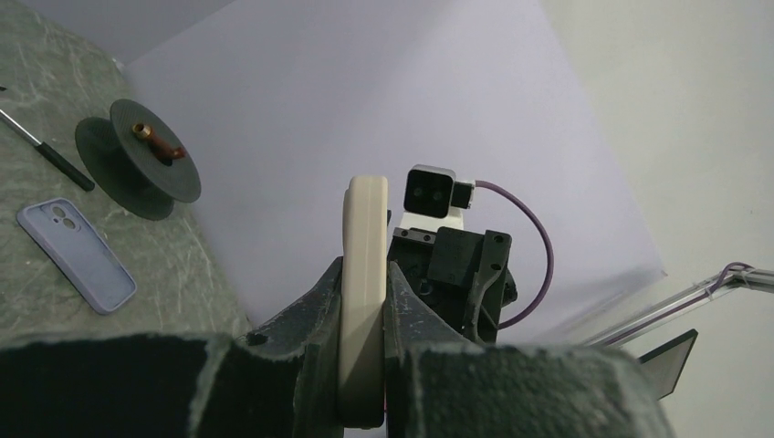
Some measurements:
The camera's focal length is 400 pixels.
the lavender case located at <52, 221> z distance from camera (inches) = 18.6
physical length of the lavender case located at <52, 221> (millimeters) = 152
